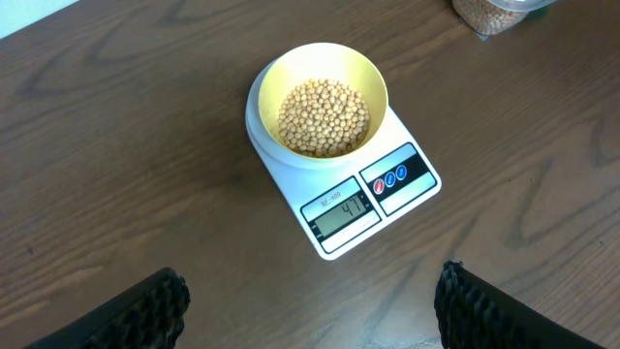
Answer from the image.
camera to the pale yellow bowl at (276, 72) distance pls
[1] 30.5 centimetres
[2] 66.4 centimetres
[1]
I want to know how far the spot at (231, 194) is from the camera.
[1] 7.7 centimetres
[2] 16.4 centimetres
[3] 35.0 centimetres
[3]
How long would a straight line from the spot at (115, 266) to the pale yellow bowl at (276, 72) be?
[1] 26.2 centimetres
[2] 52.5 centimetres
[1]
